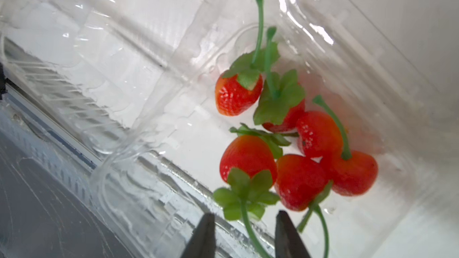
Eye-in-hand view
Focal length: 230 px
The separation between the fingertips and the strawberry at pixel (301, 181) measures 0.034 metres.
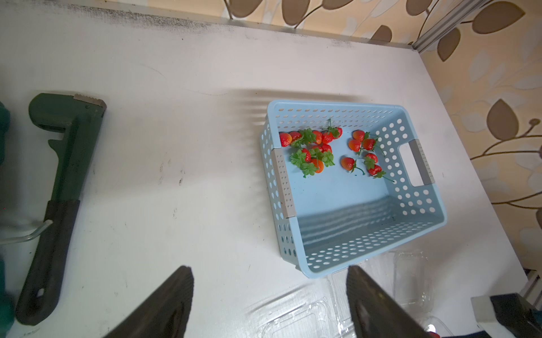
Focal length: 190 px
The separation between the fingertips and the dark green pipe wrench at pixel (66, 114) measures 0.285 metres.
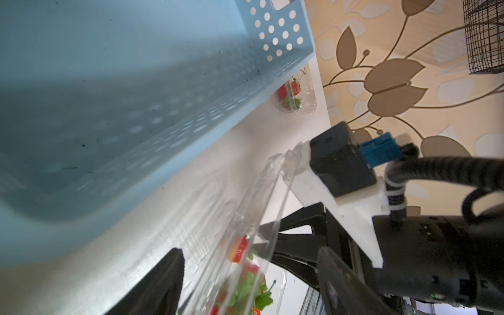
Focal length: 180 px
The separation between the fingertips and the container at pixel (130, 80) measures 0.141 metres.
